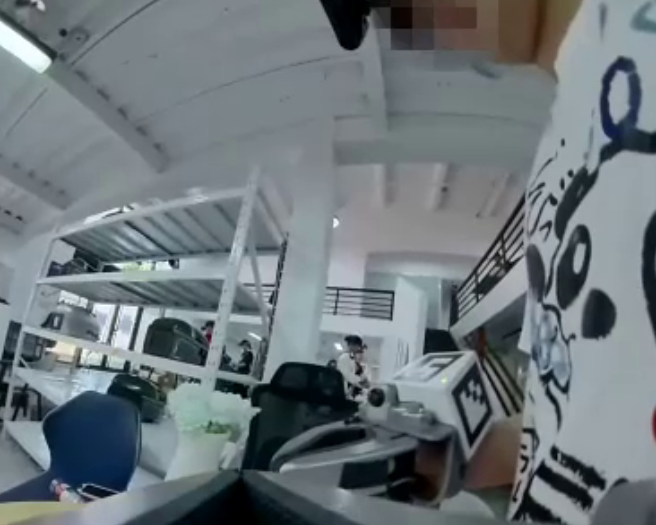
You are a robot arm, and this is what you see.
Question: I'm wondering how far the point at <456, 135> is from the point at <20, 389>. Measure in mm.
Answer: 4059 mm

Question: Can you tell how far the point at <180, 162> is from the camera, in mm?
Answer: 2315 mm

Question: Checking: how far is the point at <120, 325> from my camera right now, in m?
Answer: 5.158 m

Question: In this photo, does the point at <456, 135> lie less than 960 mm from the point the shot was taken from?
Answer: no

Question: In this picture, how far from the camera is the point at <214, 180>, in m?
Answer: 2.234 m

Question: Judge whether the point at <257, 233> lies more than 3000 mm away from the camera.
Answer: no

